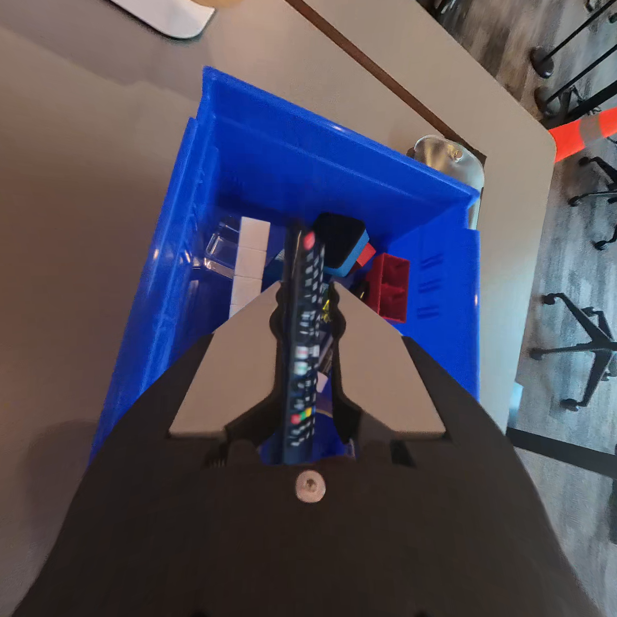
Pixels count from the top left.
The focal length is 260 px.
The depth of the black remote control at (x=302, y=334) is 11.3 centimeters.
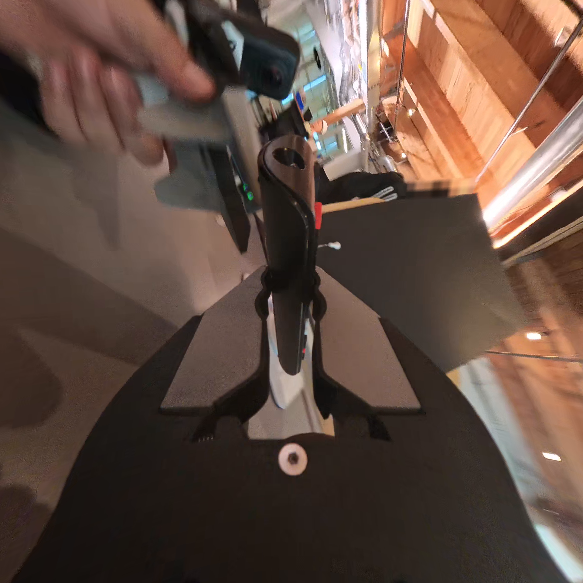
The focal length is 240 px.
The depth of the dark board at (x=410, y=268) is 39.6 centimeters.
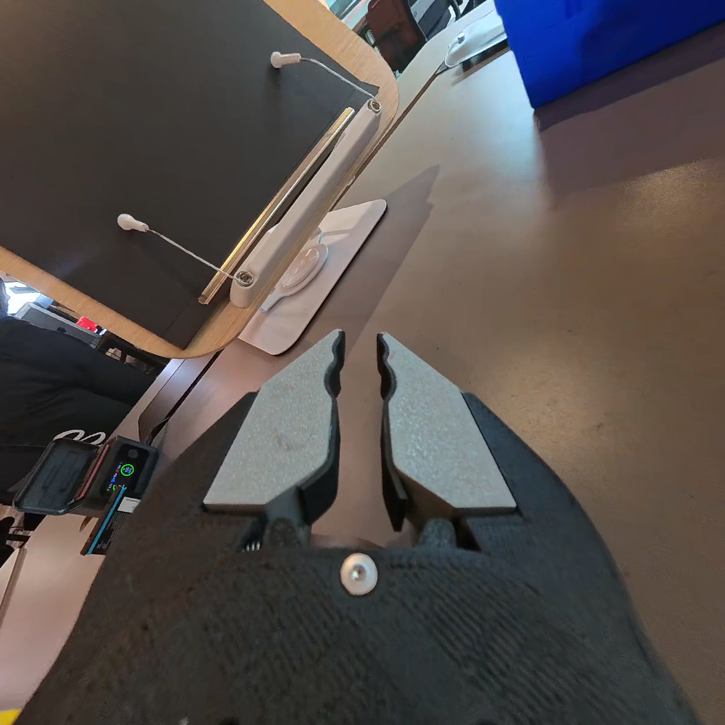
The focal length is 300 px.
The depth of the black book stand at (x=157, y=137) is 22.4 centimeters.
